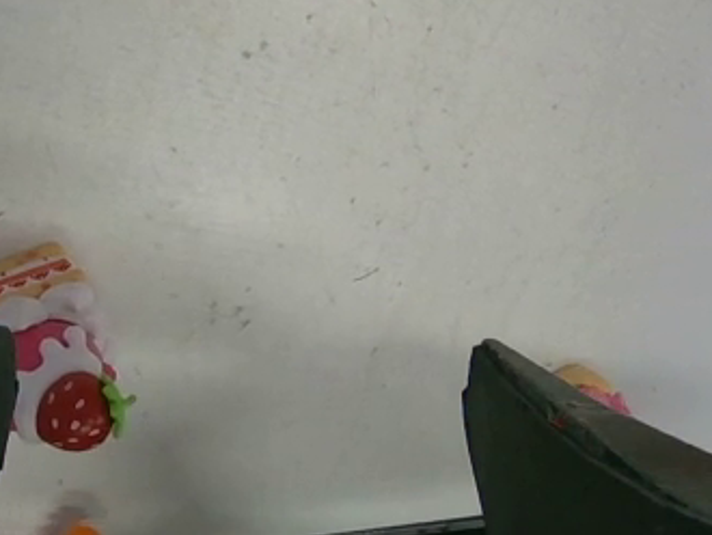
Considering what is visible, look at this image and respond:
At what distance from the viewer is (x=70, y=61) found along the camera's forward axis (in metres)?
0.242

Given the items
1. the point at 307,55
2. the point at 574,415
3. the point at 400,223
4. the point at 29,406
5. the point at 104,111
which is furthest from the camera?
the point at 400,223

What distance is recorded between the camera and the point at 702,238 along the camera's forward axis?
0.560 metres

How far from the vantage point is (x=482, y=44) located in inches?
13.84

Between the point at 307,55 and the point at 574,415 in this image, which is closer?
the point at 574,415

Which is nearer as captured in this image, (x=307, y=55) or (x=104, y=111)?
(x=104, y=111)

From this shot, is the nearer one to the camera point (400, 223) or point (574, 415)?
point (574, 415)

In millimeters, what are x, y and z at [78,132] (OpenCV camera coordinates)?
(-85, -41, 253)

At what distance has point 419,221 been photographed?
375 millimetres

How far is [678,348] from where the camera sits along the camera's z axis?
611 mm

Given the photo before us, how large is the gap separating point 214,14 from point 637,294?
0.360m

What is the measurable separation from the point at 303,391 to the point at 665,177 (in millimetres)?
253

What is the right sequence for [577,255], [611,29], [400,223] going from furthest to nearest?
[577,255] → [611,29] → [400,223]

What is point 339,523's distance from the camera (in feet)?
1.442

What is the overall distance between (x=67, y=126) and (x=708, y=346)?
20.95 inches

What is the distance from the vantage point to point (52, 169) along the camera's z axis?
0.829ft

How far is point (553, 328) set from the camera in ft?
1.611

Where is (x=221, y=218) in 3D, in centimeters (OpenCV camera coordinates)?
(-4.9, -1.8, 30.4)

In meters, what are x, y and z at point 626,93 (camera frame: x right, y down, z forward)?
(0.133, -0.086, 0.434)

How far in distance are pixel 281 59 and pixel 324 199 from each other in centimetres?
6.3

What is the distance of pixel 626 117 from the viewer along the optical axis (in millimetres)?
443

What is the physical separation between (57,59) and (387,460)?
278 mm

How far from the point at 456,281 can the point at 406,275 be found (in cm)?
3.7
